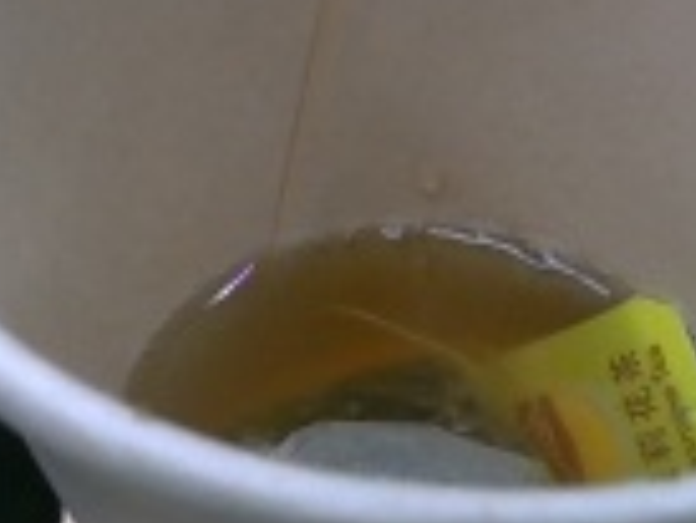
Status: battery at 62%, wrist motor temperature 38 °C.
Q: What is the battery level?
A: The battery level is 62%.
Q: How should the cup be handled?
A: Keep it upright to avoid spills
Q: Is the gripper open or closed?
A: Can't tell, no gripper is visible
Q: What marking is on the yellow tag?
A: The yellow tag has dark printed characters and an orange patch on it.
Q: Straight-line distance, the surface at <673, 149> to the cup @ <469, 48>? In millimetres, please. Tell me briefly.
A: The straight-line distance between the surface at <673, 149> and the cup @ <469, 48> is 24 mm.
